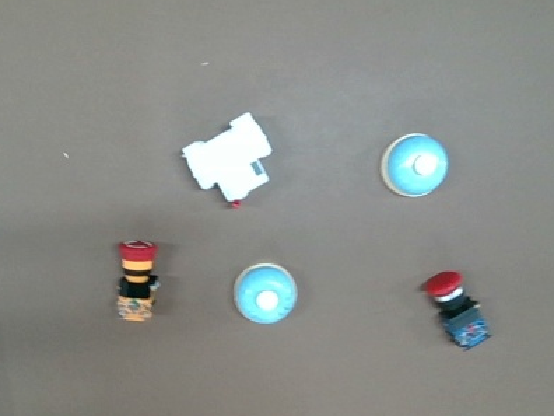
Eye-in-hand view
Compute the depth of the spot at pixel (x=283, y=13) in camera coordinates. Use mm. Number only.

553

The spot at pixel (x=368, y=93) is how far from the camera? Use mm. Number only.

566

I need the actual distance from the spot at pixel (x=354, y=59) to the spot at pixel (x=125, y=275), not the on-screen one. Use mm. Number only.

316

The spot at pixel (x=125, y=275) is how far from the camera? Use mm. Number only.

535

